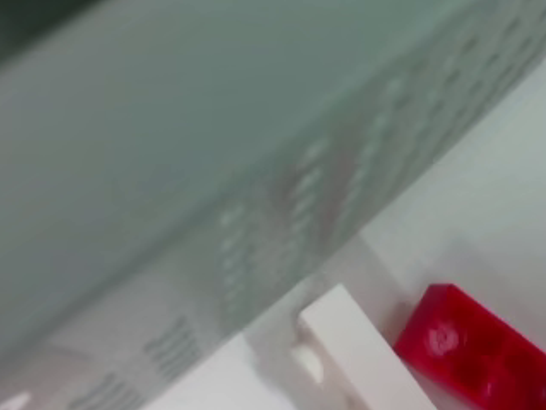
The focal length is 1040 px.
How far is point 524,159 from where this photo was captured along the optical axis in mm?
205

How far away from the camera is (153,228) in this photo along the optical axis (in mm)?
44

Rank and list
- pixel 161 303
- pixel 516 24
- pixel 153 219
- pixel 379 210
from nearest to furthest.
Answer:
pixel 153 219 → pixel 161 303 → pixel 516 24 → pixel 379 210

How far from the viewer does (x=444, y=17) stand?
4.7cm

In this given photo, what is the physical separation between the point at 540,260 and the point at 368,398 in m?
0.046

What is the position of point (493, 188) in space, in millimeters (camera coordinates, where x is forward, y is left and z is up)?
(204, -43, 3)

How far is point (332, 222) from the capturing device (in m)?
0.150

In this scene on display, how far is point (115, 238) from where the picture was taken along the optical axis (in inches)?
1.71

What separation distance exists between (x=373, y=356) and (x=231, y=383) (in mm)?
28

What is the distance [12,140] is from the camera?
4.4cm

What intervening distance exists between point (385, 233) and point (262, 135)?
0.158 meters

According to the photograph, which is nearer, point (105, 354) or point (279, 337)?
point (105, 354)

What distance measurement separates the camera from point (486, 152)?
0.205 metres

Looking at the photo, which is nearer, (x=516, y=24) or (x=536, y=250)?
(x=516, y=24)

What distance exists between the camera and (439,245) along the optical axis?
0.201 metres

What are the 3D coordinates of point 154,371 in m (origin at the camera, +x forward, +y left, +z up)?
(0.150, 0.017, -0.024)

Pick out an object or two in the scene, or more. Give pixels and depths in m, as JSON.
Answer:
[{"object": "white brick", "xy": [365, 385], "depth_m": 0.181}]

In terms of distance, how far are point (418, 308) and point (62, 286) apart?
15.4 centimetres
